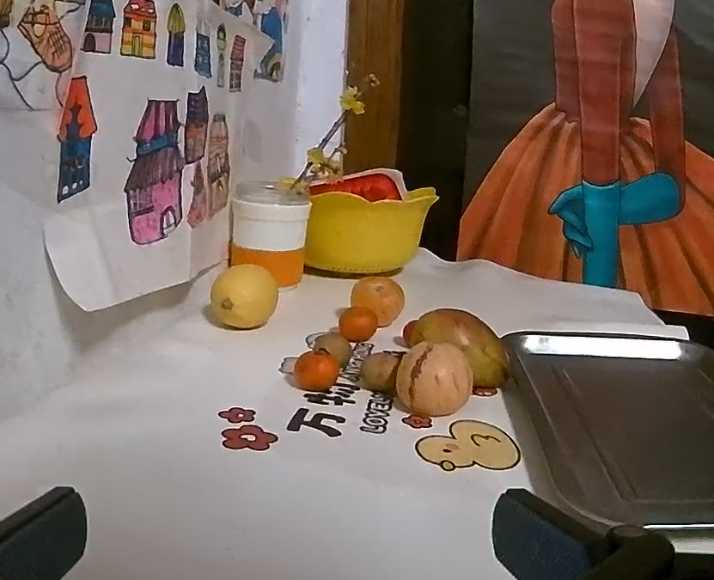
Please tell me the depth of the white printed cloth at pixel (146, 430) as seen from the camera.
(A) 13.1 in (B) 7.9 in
A

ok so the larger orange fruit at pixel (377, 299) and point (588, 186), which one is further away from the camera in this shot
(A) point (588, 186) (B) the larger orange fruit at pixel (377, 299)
A

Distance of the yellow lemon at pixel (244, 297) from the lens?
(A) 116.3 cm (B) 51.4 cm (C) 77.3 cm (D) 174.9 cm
B

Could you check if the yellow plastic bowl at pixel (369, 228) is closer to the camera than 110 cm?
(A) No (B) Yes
B

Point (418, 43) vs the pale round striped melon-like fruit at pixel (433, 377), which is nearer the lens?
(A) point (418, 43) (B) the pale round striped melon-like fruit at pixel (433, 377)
B

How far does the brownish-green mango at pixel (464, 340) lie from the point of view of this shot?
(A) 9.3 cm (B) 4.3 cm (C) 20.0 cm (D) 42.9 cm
D

